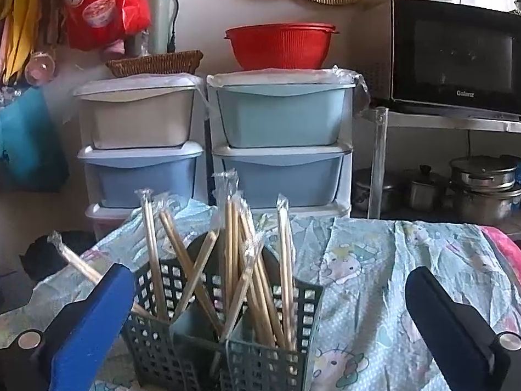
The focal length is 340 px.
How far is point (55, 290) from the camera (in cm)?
42.2
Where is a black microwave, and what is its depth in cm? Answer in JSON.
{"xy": [459, 57], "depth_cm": 66.9}
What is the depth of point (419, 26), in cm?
68.0
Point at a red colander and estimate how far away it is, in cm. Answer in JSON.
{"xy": [282, 43], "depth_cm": 73.6}
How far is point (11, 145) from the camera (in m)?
0.819
